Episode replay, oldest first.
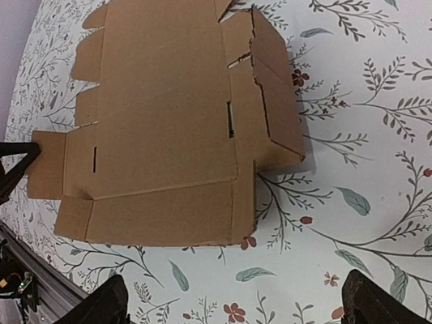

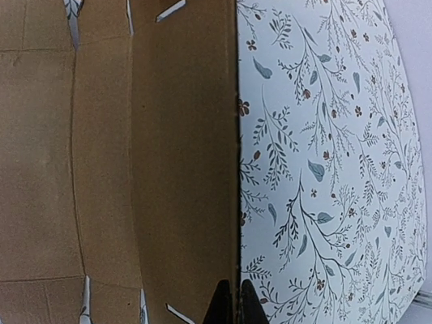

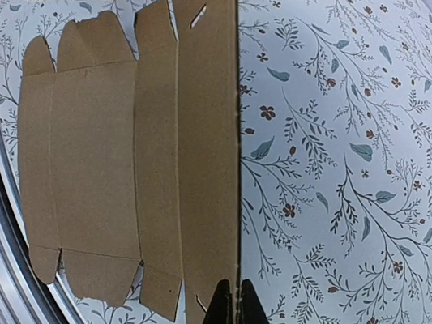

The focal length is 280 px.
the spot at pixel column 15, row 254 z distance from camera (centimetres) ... 23.6
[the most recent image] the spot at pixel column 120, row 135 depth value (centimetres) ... 20.0
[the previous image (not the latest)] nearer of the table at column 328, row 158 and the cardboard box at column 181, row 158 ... cardboard box
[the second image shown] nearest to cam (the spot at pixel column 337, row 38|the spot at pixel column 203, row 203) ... spot at pixel column 203, row 203
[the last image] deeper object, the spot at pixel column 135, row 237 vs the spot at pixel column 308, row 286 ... spot at pixel column 308, row 286
